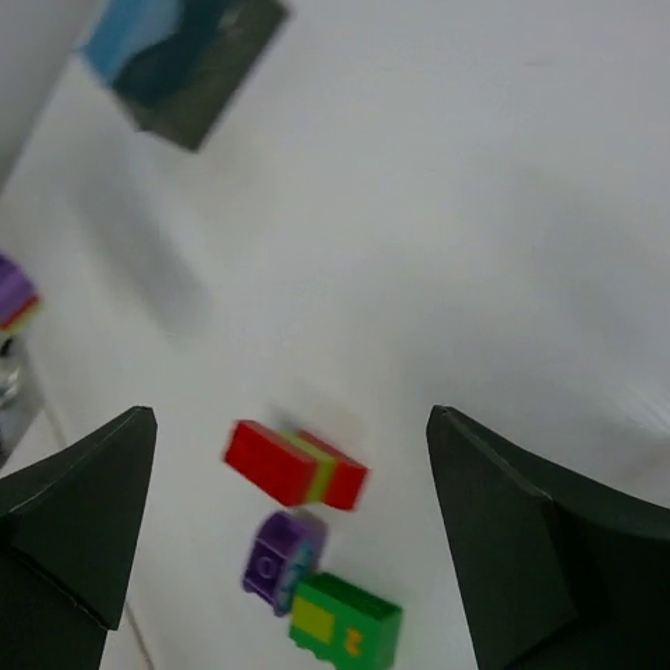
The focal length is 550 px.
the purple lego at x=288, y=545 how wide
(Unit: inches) 1.7 inches or so.
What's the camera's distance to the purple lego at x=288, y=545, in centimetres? I'd estimate 36.1 centimetres.
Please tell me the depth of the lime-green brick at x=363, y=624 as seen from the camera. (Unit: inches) Looks like 13.0 inches.
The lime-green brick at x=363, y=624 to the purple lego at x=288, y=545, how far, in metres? roughly 0.067 metres
